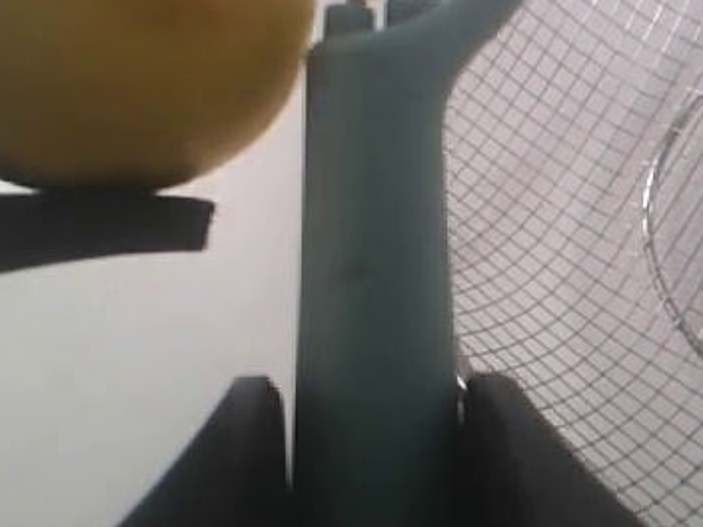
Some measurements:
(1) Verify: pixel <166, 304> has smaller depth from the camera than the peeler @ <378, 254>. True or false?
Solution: false
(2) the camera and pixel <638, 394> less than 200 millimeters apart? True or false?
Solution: false
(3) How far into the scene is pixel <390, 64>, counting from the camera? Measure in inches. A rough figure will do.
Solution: about 4 inches
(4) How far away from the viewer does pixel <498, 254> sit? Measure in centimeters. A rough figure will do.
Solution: about 31 centimeters
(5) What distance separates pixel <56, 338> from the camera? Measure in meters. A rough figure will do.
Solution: about 0.42 meters
